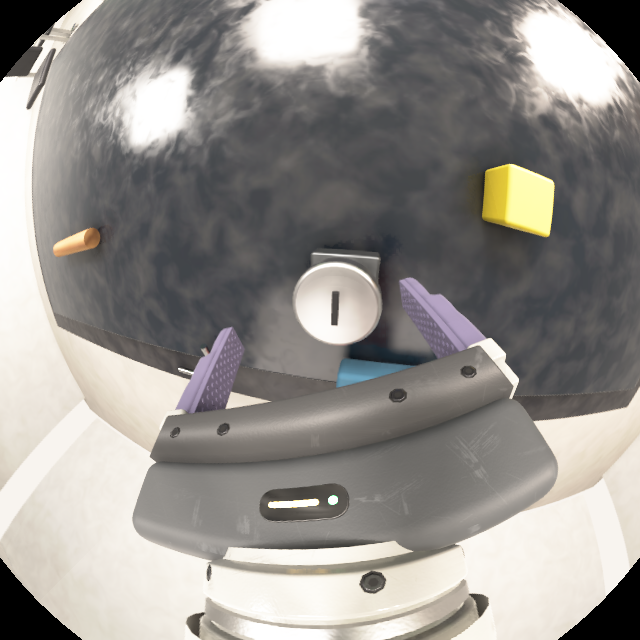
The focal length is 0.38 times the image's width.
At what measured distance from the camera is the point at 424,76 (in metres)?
0.123

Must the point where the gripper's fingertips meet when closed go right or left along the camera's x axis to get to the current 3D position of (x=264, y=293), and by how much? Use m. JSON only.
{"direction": "left", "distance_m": 0.059}

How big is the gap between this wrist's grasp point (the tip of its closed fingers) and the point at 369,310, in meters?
0.039

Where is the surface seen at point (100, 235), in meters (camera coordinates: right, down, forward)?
(-0.382, -0.147, 0.275)

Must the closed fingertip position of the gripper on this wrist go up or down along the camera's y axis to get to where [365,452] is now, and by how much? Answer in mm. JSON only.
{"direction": "down", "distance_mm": 31}

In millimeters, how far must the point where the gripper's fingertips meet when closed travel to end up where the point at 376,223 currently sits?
112

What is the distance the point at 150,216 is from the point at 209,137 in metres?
0.133

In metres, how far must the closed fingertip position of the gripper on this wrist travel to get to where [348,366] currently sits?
0.118

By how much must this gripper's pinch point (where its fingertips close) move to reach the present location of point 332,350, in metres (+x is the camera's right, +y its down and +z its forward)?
(0.016, 0.037, 0.118)

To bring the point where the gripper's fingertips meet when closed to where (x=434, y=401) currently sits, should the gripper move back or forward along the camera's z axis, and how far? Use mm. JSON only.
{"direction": "back", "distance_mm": 101}

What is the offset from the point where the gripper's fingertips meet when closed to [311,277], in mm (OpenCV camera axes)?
(-4, -27, 10)

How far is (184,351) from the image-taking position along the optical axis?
33.2 centimetres

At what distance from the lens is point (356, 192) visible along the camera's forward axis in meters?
0.193

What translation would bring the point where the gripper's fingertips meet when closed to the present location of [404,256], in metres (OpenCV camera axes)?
(0.081, -0.057, 0.056)

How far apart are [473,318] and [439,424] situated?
0.219 m

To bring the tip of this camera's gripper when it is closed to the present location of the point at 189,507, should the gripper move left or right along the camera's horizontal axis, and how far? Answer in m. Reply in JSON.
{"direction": "left", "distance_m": 0.030}

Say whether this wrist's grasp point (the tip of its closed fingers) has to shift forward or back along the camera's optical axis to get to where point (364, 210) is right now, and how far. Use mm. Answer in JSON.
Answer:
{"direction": "forward", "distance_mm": 46}

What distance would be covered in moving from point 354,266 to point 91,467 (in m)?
5.738

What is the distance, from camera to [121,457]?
290.8 centimetres

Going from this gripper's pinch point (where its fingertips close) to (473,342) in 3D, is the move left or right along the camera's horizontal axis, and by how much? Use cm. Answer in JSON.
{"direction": "right", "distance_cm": 6.0}
